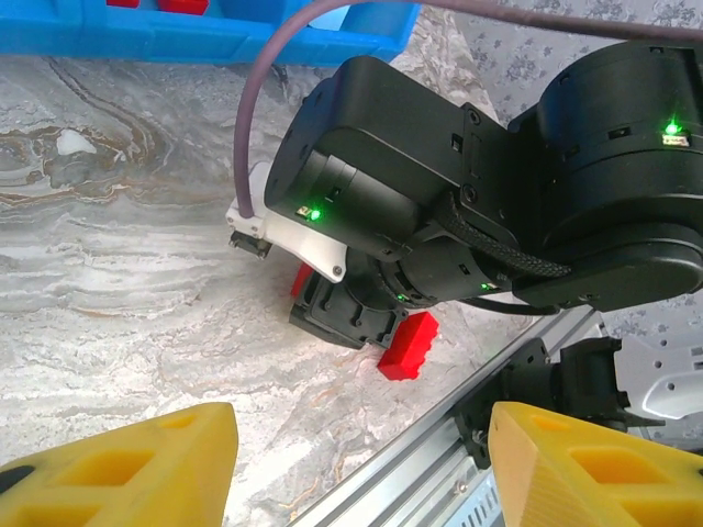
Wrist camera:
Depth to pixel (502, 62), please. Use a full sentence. The distance from the camera to pixel (502, 62) is 71.8 cm.
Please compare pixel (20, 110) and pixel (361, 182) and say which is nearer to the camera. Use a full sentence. Out of pixel (20, 110) and pixel (361, 182), closest to the camera is pixel (361, 182).
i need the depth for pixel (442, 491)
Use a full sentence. Seen from the camera, pixel (442, 491) lies at a depth of 39.4 cm.
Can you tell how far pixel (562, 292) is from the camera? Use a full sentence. Relative to the camera, pixel (562, 292) sits at a depth of 15.7 cm.
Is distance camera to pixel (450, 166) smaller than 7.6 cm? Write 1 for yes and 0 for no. 0
